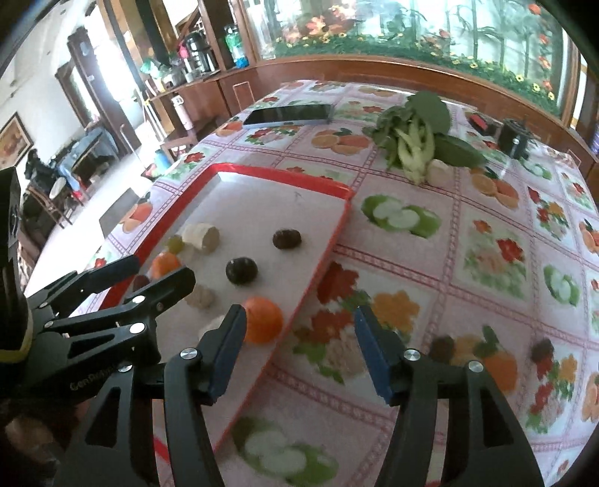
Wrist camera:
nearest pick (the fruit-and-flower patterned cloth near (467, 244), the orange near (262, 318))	The orange.
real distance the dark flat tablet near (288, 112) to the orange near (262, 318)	381 mm.
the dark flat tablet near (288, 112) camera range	381 mm.
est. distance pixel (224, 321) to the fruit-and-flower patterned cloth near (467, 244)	227 mm.
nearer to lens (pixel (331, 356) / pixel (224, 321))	Pixel (224, 321).
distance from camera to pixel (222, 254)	230 mm.
